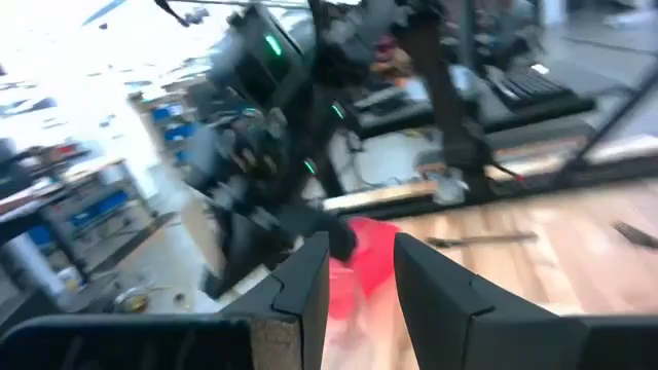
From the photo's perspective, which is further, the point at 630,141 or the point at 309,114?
the point at 630,141

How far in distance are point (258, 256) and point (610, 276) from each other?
440 millimetres

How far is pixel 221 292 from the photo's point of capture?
278 mm

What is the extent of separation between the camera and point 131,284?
2.917m

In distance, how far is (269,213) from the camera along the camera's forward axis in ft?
0.894

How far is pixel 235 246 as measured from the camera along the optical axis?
277mm

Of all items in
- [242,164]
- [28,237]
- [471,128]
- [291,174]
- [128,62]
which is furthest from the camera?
[128,62]

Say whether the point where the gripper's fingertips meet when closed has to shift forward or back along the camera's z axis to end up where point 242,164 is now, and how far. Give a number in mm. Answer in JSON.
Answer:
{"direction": "forward", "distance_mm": 148}

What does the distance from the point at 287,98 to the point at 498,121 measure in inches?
32.57

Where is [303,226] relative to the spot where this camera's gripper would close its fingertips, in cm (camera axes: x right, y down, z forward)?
(-3.0, 0.9, 13.0)

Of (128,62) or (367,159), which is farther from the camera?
(128,62)

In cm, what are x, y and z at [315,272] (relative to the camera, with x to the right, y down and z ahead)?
(-0.4, 1.9, 7.6)

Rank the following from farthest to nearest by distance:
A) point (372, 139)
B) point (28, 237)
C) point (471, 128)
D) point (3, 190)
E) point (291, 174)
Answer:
1. point (28, 237)
2. point (3, 190)
3. point (372, 139)
4. point (471, 128)
5. point (291, 174)

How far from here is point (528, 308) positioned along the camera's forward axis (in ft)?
0.197

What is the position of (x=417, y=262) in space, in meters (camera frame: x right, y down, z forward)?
(0.021, 0.018, 0.082)

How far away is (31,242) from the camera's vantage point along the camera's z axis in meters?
2.910

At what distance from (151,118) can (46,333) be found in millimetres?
5669

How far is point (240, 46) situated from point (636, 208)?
61.8cm

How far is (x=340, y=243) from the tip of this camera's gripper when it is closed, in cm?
14.0

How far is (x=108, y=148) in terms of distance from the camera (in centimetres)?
469.0

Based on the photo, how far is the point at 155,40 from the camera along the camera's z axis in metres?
4.646

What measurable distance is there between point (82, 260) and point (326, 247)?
385.7cm

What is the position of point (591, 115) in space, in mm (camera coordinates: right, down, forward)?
(683, -191, 866)

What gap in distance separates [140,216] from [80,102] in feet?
5.821

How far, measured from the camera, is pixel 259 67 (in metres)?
0.256

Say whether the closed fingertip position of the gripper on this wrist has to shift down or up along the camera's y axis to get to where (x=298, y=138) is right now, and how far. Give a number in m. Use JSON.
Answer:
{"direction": "up", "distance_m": 0.062}

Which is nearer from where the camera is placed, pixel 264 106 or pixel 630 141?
pixel 264 106
